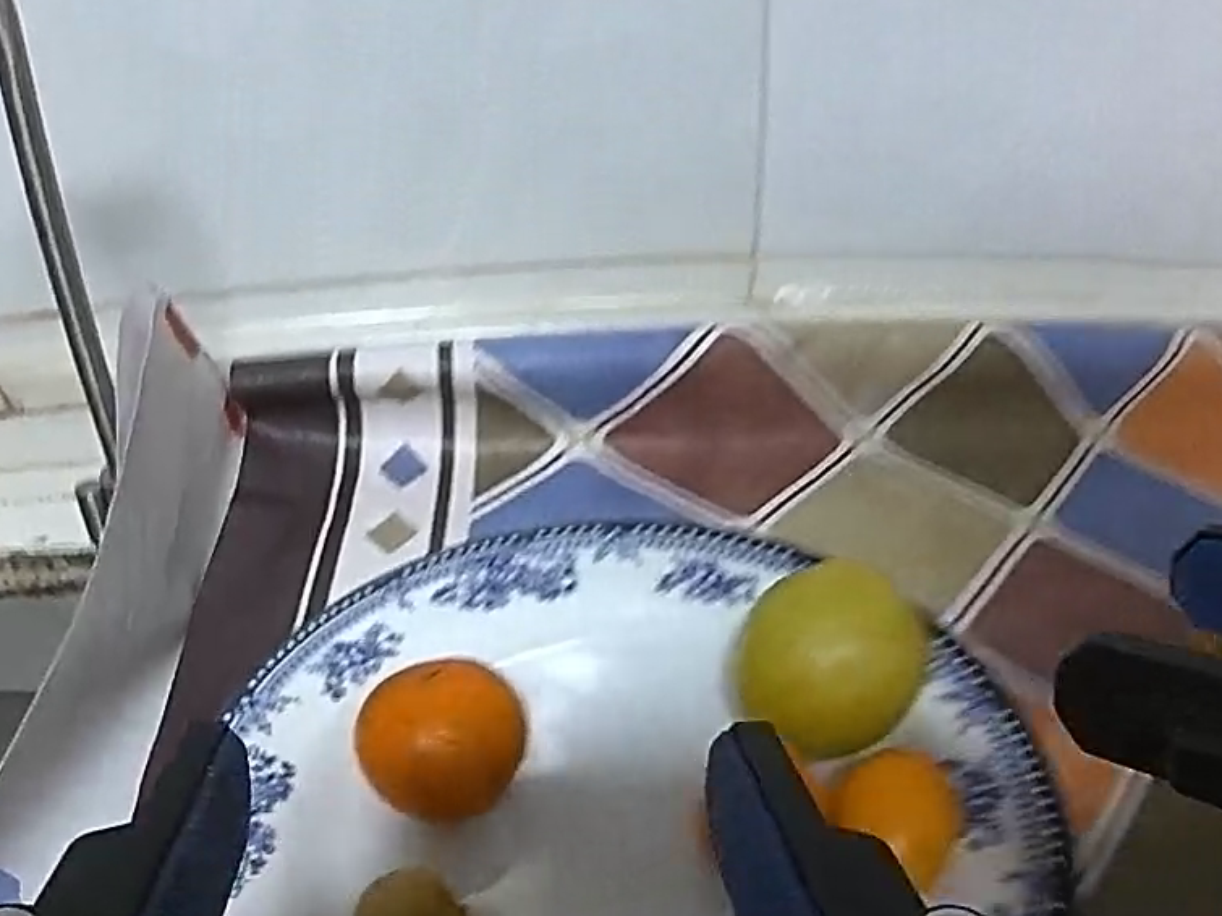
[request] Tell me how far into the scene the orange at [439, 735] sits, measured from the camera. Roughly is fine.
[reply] 23 cm.
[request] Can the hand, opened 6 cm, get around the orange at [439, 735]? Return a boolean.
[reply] True
